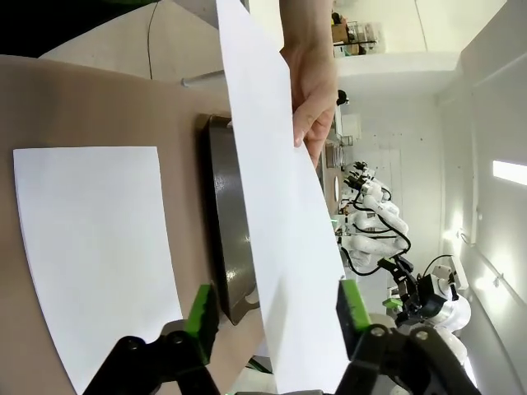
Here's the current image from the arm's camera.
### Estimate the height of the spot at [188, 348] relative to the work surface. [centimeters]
20.3 centimeters.

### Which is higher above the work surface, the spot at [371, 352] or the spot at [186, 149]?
The spot at [371, 352].

